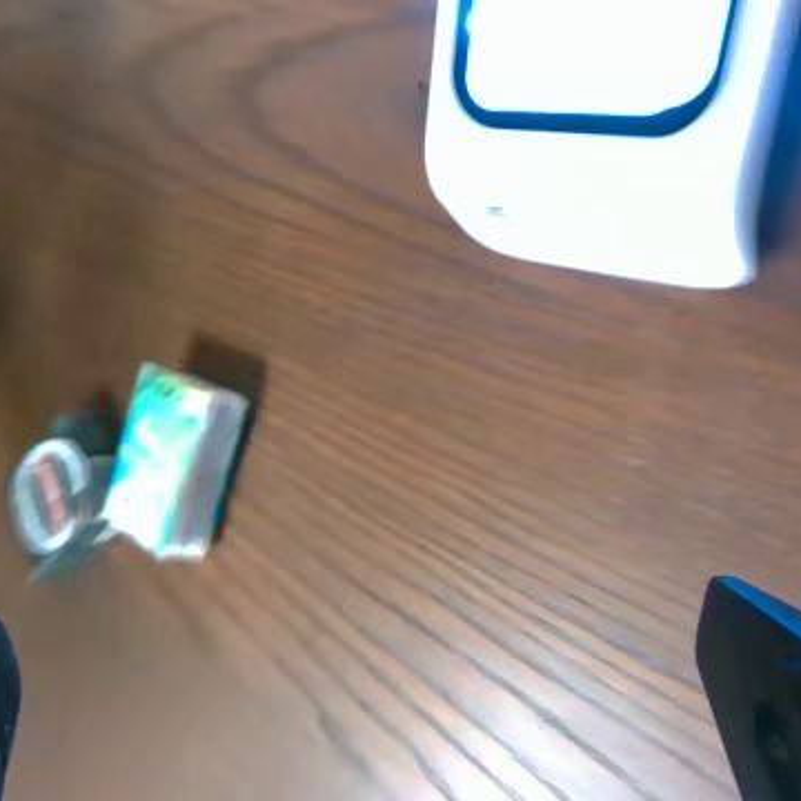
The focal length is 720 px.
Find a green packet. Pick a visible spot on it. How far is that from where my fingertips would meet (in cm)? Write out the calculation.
Where the fingertips would meet: at (334, 662), depth ≈ 9.5 cm
Green packet: at (176, 455), depth ≈ 30.4 cm
Ahead = object depth - fingertip depth = 30.4 - 9.5 = 20.9 cm
Right of the fingertips ≈ -6.7 cm
Down from the fingertips ≈ -1.1 cm
Distance = √(ahead² + right² + down²) = √(20.9² + (-6.7)² + (-1.1)²) = 22.0 cm
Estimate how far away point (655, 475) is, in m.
0.224
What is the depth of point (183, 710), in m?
0.331
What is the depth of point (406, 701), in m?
0.265
